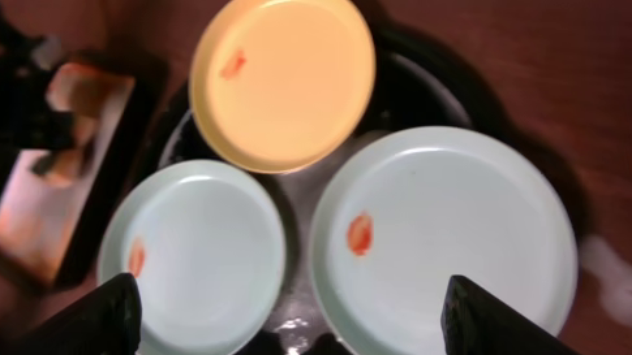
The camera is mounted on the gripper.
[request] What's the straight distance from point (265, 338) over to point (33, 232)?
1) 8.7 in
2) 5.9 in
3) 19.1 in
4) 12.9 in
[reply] 4
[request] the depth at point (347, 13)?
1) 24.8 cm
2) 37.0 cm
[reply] 2
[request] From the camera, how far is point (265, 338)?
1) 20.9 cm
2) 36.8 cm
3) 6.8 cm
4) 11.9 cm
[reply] 2
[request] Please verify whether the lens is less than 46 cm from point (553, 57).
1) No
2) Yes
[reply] 2
